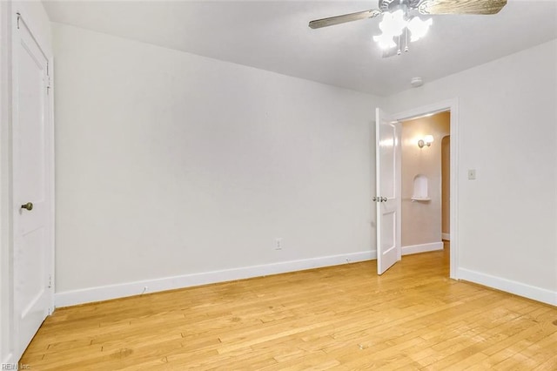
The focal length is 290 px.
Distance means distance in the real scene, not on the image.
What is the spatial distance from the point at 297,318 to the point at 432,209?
3510 millimetres

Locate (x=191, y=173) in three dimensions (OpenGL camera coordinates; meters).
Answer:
(-0.89, 0.12, -3.00)

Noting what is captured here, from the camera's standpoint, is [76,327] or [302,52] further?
[302,52]

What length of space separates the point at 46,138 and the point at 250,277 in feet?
7.52

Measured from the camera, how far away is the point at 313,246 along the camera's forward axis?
3.75 m

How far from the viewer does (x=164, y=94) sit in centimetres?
288

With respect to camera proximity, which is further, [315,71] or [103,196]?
[315,71]

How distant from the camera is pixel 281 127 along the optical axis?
3525 mm

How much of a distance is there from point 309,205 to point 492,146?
2076 mm

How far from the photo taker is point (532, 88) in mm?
2766

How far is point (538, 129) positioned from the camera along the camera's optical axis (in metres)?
2.72

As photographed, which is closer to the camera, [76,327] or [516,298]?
[76,327]

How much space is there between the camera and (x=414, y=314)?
7.76 ft

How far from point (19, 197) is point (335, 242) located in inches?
128

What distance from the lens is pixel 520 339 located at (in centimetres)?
200

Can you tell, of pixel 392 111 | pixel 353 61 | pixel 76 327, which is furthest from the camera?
pixel 392 111

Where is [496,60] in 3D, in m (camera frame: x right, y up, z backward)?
(2.27, 1.30, -3.03)

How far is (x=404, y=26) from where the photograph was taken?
6.15 feet

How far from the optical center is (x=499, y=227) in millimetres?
3006

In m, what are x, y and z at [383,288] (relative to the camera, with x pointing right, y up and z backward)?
(1.08, -1.06, -3.00)

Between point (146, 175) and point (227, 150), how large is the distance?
86cm

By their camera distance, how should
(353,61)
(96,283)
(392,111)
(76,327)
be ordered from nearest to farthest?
(76,327) → (96,283) → (353,61) → (392,111)

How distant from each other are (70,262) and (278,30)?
268 cm
